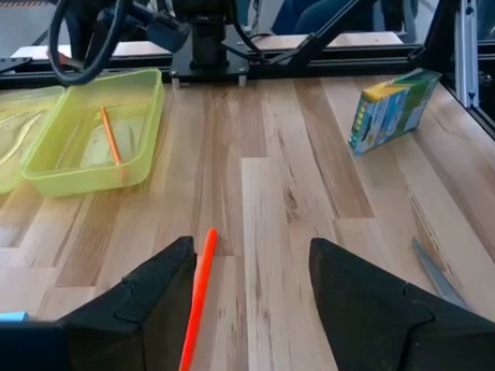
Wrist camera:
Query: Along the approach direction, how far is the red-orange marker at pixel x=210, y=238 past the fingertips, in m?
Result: Approximately 0.200m
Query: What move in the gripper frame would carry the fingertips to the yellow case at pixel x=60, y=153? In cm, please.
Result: 22.5cm to the left / 4.7cm down / 34.0cm forward
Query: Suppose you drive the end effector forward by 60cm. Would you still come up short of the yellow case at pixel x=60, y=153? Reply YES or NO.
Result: NO
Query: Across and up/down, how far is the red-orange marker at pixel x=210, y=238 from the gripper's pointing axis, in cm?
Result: 2.6cm to the left / 9.7cm down
